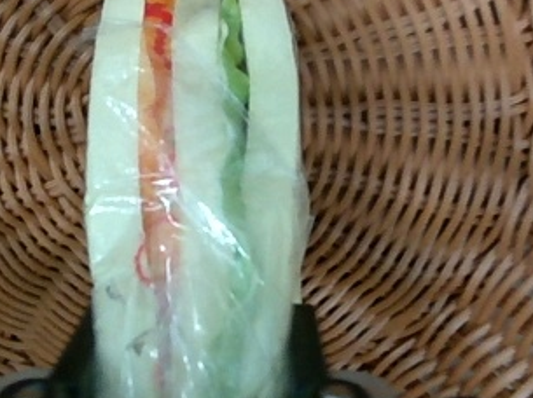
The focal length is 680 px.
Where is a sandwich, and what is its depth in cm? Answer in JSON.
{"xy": [194, 217], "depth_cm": 14.5}
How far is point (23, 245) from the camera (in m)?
0.226
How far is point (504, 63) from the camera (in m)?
0.196
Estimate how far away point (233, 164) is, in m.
0.153
